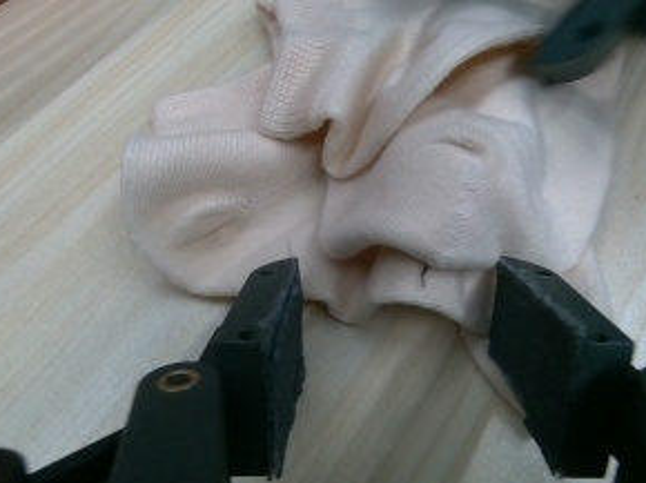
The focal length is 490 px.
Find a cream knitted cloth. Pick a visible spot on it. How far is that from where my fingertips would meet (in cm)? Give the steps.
Where the fingertips would meet: pixel (397, 298), depth ≈ 11.4 cm
Cream knitted cloth: pixel (386, 161), depth ≈ 8.4 cm
Ahead = object depth − fingertip depth = 8.4 − 11.4 = -3.0 cm
Right of the fingertips ≈ -0.4 cm
Down from the fingertips ≈ -2.6 cm
Straight-line distance = √(ahead² + right² + down²) = √((-3.0)² + (-0.4)² + (-2.6)²) = 4.0 cm
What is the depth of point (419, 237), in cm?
7.7
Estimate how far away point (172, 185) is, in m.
0.094
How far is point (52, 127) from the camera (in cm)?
13.4
